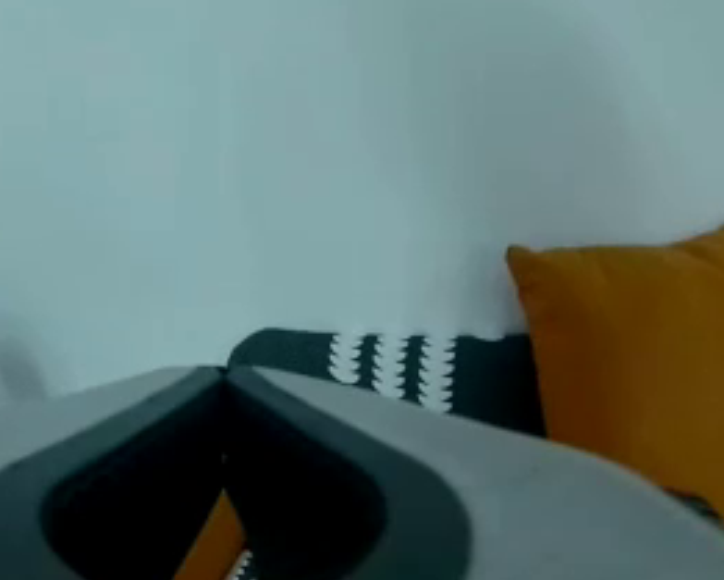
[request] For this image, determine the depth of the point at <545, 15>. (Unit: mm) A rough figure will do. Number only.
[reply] 416
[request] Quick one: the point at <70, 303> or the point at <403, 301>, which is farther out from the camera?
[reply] point at <70, 303>
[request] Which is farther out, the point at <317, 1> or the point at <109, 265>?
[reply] point at <109, 265>
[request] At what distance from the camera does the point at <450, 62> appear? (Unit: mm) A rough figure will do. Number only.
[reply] 457
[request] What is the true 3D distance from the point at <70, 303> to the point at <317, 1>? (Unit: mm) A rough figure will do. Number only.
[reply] 750
